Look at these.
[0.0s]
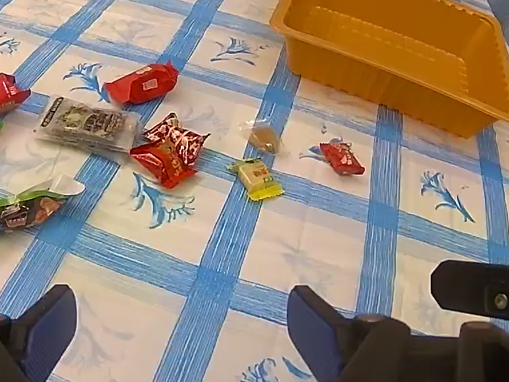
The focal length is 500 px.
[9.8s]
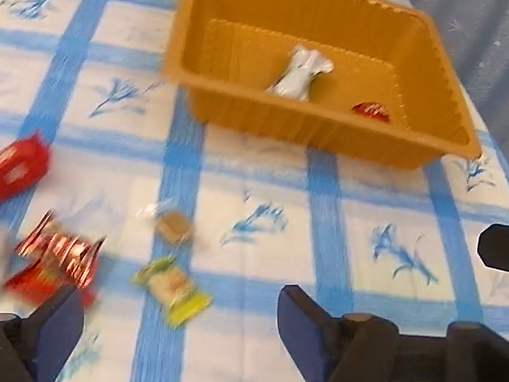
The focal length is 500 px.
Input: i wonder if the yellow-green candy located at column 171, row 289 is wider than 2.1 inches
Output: No.
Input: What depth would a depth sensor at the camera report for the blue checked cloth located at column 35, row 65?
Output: 16.9 inches.
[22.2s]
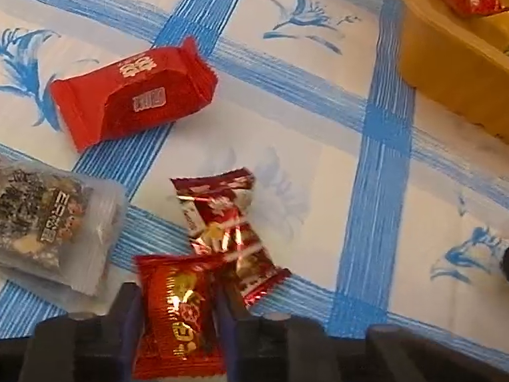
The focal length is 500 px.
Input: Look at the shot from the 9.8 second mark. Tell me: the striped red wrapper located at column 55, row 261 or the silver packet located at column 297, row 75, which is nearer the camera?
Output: The striped red wrapper.
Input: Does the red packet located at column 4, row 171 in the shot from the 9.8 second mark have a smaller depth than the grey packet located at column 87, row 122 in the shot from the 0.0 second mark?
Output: Yes.
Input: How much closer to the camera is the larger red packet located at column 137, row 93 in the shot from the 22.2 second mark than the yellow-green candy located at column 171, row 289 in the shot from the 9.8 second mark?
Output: 4.2 inches.
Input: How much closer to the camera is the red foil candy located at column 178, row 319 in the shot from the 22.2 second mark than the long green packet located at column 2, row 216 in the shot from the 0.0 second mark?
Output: 7.3 inches.
